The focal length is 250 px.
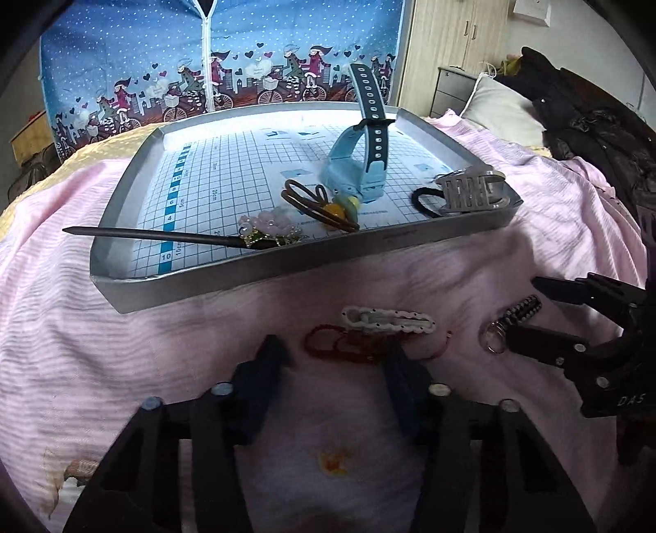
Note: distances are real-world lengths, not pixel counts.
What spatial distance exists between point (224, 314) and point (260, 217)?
0.06 meters

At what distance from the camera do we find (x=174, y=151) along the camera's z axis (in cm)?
23.3

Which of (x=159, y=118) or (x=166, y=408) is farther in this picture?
(x=159, y=118)

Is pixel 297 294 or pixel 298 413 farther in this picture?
pixel 297 294

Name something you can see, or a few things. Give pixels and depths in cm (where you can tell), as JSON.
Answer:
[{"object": "red hair tie", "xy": [332, 347]}, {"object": "silver tray", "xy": [254, 268], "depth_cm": 12.7}, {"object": "flowered hair stick", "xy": [164, 236], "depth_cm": 12.4}, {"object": "blue patterned fabric wardrobe", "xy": [205, 62]}, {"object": "black-and-grey braided keychain", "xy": [519, 314], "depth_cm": 13.2}, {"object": "black hair tie", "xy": [427, 201]}]

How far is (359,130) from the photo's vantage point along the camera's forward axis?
156mm

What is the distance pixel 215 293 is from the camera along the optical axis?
0.13 meters

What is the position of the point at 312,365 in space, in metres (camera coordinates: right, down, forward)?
(-0.008, 0.041, 0.111)

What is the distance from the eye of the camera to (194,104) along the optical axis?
657mm

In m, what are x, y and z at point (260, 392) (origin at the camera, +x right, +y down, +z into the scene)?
(-0.024, 0.040, 0.078)

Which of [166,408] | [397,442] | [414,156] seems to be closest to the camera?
[166,408]

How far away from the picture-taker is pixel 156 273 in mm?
136

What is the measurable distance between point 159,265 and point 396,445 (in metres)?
0.17

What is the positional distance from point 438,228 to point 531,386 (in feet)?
0.39

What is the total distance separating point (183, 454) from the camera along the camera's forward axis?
0.248 feet

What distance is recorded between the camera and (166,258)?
144 millimetres

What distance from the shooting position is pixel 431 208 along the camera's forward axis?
0.663 ft
